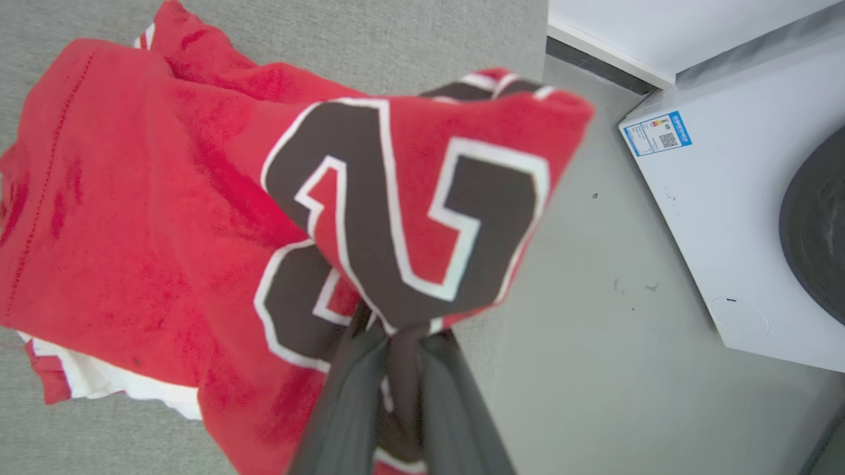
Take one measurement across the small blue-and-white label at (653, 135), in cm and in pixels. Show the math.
Real span ~ 9.9 cm
Endpoints: (628, 143), (684, 127)
Span in pixels = sqrt((684 - 628)**2 + (143 - 127)**2) = 58 px
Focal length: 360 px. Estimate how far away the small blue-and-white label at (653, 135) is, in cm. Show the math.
Depth = focal length * real span / span in pixels = 360 * 9.9 / 58 = 61.4 cm
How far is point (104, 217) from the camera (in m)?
0.149
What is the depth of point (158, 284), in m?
0.150
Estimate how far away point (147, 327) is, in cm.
15.1
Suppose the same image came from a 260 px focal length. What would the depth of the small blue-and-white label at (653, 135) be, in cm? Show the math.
Depth = focal length * real span / span in pixels = 260 * 9.9 / 58 = 44.4 cm
